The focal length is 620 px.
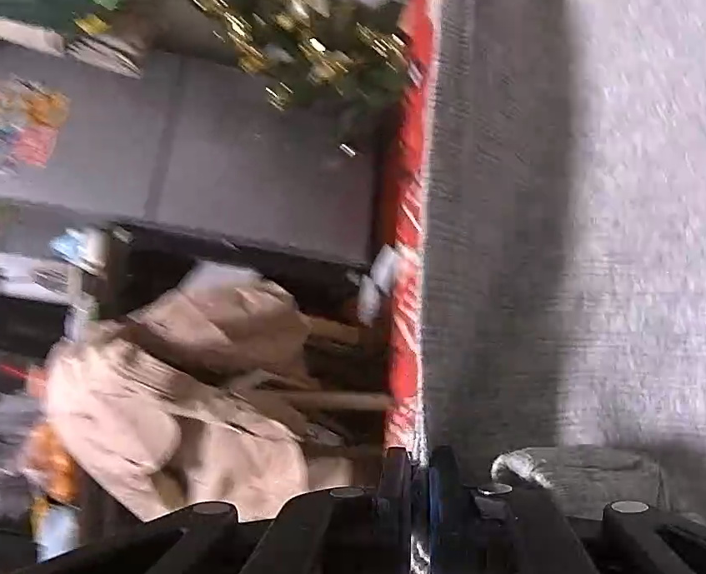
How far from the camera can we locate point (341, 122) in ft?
5.225

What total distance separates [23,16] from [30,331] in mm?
982

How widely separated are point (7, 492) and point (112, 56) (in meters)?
1.074

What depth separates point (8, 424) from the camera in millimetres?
1422

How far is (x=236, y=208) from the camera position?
155.5 cm

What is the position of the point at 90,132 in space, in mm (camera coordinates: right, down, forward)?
(-662, -390, 1427)

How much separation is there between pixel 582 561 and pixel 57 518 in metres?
1.462

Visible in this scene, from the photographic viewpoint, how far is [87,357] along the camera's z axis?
89.1 cm

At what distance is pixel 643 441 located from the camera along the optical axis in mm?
179

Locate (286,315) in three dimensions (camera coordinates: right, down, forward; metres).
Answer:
(-0.128, 0.053, 1.185)

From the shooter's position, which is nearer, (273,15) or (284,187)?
(273,15)

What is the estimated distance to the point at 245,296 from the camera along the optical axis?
1.162 metres

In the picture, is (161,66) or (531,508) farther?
(161,66)

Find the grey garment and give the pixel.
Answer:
[631, 153]

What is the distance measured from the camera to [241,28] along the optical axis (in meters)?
1.362

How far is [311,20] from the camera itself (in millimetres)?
1377

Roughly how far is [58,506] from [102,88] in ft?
3.372
